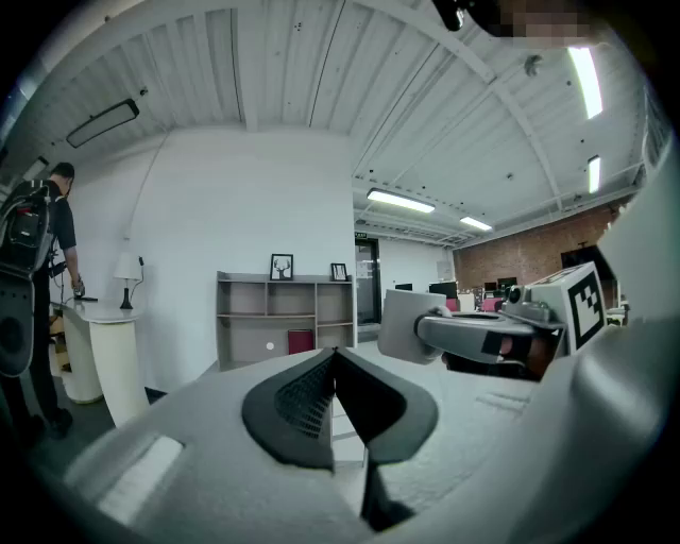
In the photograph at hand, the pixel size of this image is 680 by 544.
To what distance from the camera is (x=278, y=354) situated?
981 millimetres

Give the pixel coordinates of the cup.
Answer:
[409, 324]

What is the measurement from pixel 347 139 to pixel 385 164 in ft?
2.430

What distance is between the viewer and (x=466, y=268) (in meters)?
4.131

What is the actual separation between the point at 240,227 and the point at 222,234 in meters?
0.140

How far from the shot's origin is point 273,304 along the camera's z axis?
1.032 meters

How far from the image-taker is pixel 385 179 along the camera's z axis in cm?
224.7

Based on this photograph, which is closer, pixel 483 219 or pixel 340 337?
pixel 340 337

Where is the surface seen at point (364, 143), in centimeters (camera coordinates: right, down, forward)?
(31.6, -153.8, 163.4)

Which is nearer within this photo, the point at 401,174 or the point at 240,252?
the point at 240,252

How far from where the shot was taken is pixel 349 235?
126.4cm

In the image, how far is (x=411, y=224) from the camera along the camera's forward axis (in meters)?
3.411

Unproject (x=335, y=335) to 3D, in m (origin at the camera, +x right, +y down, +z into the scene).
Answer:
(-0.026, 0.470, 1.113)

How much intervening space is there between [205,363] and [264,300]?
24.92 inches

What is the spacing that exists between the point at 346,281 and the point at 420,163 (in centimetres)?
202.5

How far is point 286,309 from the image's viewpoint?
105.0cm

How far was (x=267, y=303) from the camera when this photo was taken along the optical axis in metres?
0.914

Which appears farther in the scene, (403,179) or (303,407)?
(403,179)
